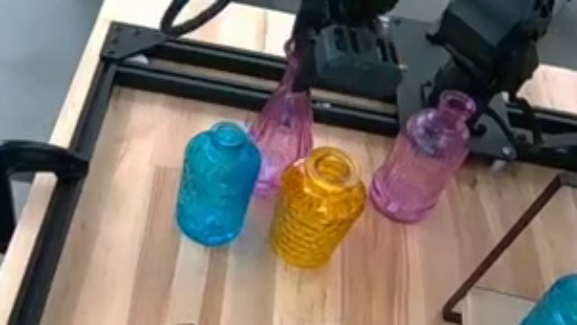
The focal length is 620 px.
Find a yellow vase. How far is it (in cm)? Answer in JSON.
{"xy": [321, 203], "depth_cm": 48.7}
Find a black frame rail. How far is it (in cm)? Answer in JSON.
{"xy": [148, 60], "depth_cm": 66.0}
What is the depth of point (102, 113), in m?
0.62
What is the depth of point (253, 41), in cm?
73.2
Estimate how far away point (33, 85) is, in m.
1.88
